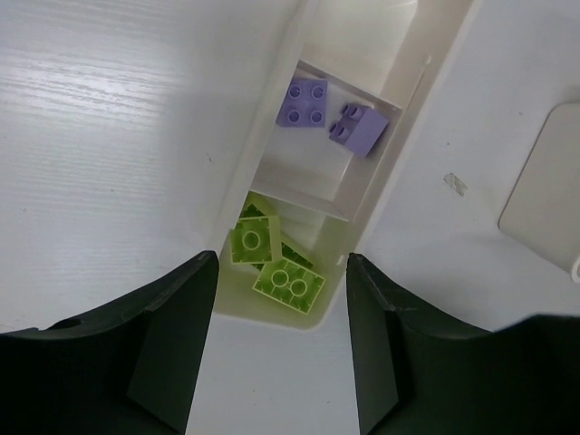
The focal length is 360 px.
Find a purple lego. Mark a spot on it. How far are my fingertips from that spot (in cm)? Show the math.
Where the fingertips would meet: at (275, 260), depth: about 14.9 cm
Purple lego: at (303, 109), depth: about 24.3 cm
Forward = object depth - fingertip depth = 24.3 - 14.9 = 9.4 cm
Right of the fingertips: about 1.5 cm
Down from the fingertips: about -9.3 cm
Total distance = sqrt(forward^2 + right^2 + down^2) = sqrt(9.4^2 + 1.5^2 + (-9.3)^2) = 13.3 cm
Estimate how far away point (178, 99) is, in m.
0.244
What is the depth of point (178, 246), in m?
0.283
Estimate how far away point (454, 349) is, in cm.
4.4
